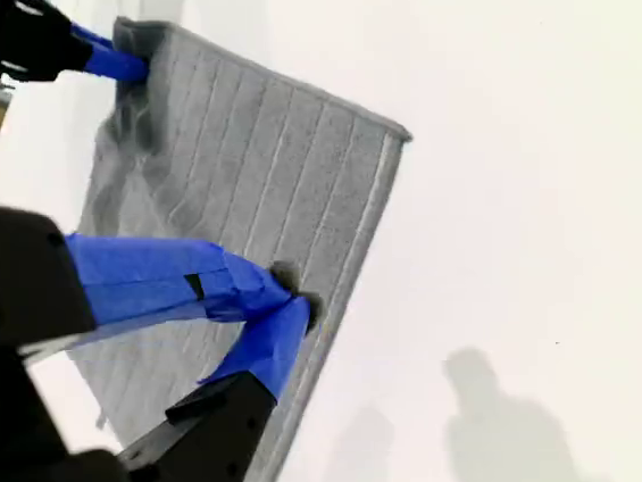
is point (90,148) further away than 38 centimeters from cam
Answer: Yep.
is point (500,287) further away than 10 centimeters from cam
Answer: Yep.
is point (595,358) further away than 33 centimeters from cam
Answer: Nope.
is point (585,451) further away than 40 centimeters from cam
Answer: Nope.
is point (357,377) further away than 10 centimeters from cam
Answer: Yep.
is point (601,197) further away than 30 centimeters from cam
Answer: Nope.
